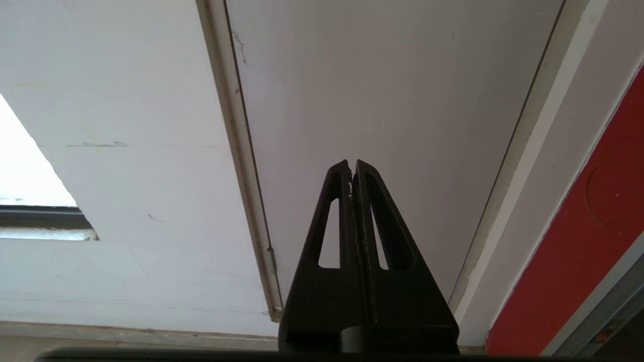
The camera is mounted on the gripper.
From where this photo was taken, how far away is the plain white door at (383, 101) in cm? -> 59.6 centimetres
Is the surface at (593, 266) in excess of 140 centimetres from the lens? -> no
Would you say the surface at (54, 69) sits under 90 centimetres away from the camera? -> yes
